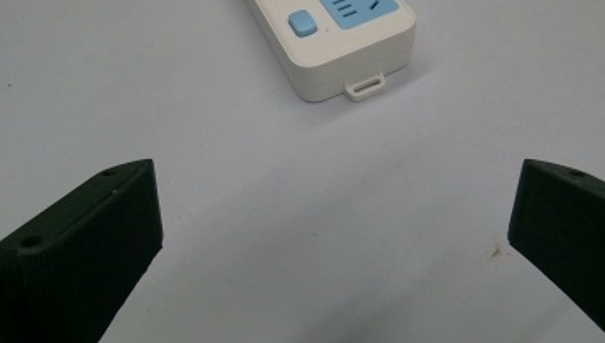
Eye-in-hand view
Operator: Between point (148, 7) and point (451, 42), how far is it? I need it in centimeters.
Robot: ~22.1cm
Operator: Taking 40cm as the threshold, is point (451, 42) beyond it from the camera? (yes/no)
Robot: No.
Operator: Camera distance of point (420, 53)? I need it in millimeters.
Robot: Maybe 208mm.
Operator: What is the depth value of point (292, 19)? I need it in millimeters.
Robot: Estimated at 191mm.
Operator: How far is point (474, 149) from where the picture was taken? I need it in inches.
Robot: 6.8in.
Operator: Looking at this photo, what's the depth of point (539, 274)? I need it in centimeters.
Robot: Roughly 14.1cm from the viewpoint.
